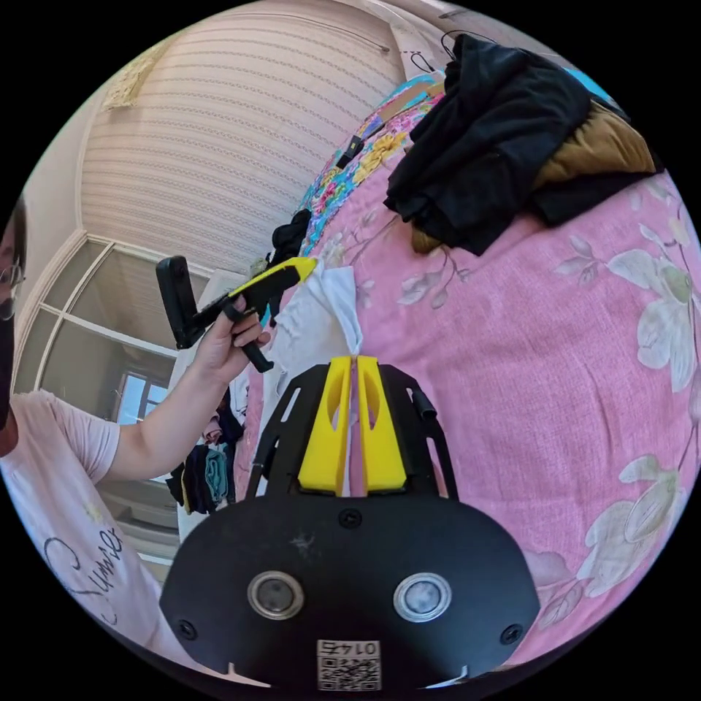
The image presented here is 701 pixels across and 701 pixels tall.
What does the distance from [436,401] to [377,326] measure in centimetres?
10.5

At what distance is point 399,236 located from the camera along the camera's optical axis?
212 mm

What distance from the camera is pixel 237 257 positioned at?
1475mm

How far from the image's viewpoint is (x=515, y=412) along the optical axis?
0.295 ft

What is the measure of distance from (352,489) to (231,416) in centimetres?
65.7

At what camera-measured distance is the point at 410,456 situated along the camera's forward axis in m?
0.065

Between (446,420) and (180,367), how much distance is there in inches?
60.79

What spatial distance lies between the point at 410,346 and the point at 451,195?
142mm

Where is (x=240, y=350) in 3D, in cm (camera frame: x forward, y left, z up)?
(24.8, 14.7, 1.1)

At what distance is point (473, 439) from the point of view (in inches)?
4.18

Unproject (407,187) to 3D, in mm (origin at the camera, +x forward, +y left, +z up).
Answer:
(151, -54, 165)

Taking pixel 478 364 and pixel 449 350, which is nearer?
pixel 478 364

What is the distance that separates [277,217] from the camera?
124.0 centimetres

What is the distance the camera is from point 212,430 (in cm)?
58.2

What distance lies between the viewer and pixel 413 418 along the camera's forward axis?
0.078 metres

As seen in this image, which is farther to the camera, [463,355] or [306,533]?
[463,355]

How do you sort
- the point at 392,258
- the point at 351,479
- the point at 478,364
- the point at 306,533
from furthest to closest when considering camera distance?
the point at 392,258 > the point at 351,479 > the point at 478,364 > the point at 306,533

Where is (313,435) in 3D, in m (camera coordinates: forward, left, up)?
(0.073, 0.014, -0.029)

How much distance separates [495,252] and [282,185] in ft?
4.977

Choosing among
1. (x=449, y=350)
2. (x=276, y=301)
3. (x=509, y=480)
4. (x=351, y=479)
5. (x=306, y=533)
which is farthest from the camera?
(x=276, y=301)

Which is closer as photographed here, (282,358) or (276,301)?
(282,358)

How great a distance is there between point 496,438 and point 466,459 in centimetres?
2.3

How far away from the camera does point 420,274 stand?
0.179 metres
